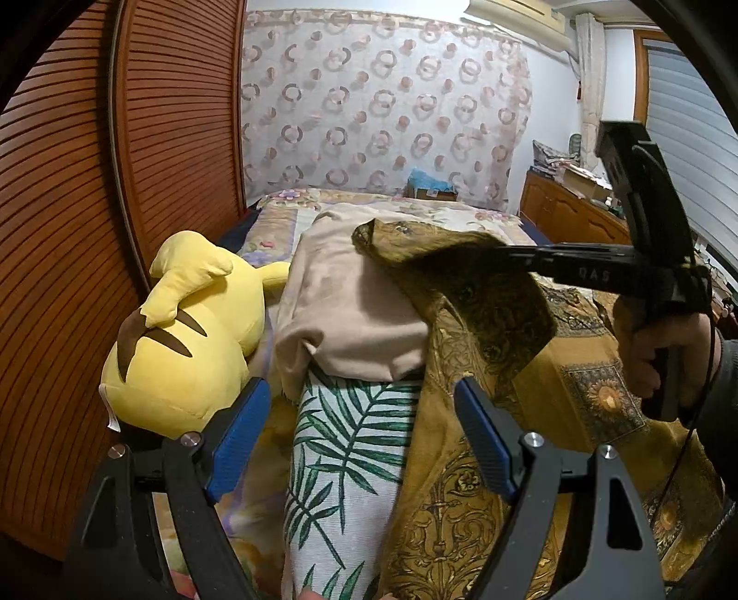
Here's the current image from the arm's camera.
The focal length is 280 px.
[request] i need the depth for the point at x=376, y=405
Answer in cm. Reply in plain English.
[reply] From the lens, the point at x=376, y=405 is about 18.8 centimeters away.
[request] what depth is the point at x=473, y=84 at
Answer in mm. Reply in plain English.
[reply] From the lens, the point at x=473, y=84 is about 1483 millimeters away.
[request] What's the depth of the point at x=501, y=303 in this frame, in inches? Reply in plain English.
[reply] The range from the camera to the point at x=501, y=303 is 8.4 inches.
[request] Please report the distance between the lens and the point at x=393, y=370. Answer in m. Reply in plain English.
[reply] In this image, the depth of the point at x=393, y=370 is roughly 0.202 meters.
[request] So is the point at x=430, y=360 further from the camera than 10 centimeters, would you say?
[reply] yes
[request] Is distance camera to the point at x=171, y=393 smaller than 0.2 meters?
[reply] no
